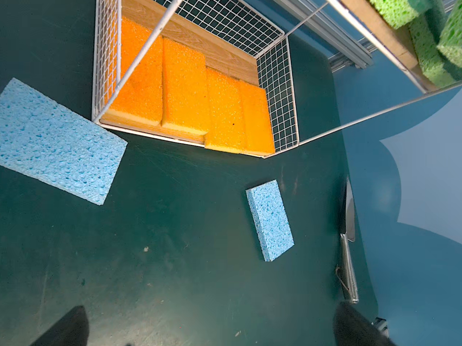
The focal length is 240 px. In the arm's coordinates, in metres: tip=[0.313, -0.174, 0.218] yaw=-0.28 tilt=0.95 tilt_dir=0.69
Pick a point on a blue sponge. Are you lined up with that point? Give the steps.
Blue sponge: pixel (33, 137)
Where the gripper would land if lowered straight down: (87, 264)
Error right in the picture ≈ -0.064 m
Error up in the picture ≈ 0.110 m
Picture right, in the arm's axes = (cos(yaw), sin(yaw)) = (cos(-0.28), sin(-0.28)) = (0.961, -0.276)
Picture up, in the arm's axes = (-sin(yaw), cos(yaw)) = (0.276, 0.961)
Move = error right × picture right + error up × picture up = -0.064 × (0.961, -0.276) + 0.110 × (0.276, 0.961) = (-0.031, 0.123) m
Goal = tip + move = (0.313, -0.174) + (-0.031, 0.123) = (0.282, -0.051) m
Distance to move = √((-0.031)² + 0.123²) = 0.127 m
Lined up (within 0.02 m)? 0.127 ≥ 0.02, so no
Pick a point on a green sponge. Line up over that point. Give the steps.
Green sponge: pixel (442, 72)
Where the gripper would land if lowered straight down: (87, 264)
Error right in the picture ≈ 0.205 m
Error up in the picture ≈ 0.154 m
Picture right, in the arm's axes = (cos(yaw), sin(yaw)) = (cos(-0.28), sin(-0.28)) = (0.961, -0.276)
Picture up, in the arm's axes = (-sin(yaw), cos(yaw)) = (0.276, 0.961)
Move = error right × picture right + error up × picture up = 0.205 × (0.961, -0.276) + 0.154 × (0.276, 0.961) = (0.240, 0.091) m
Goal = tip + move = (0.313, -0.174) + (0.240, 0.091) = (0.553, -0.083) m
Distance to move = √(0.240² + 0.091²) = 0.257 m
Lined up already (within 0.02 m)? 0.257 ≥ 0.02, so no
